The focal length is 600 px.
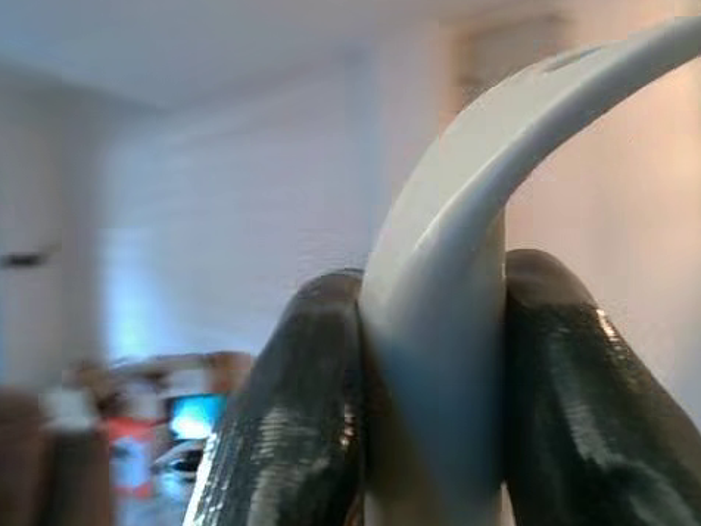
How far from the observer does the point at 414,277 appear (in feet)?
0.232

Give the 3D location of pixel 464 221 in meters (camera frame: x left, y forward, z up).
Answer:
(-0.013, 0.069, 0.005)

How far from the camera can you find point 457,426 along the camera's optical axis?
0.251 ft

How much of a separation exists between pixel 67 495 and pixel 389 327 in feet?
3.305

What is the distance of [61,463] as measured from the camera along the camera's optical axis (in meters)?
0.924

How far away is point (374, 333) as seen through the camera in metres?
0.076

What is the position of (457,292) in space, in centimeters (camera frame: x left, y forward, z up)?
(-1.3, 7.1, -0.4)

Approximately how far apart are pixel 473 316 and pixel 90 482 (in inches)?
39.99

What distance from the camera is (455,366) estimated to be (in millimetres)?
74

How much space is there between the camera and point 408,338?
73 mm

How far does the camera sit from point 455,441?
77 millimetres

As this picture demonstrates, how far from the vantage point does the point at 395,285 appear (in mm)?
73

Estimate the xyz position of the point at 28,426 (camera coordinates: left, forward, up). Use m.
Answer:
(0.490, 0.888, -0.249)

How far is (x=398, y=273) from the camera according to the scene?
0.072 meters
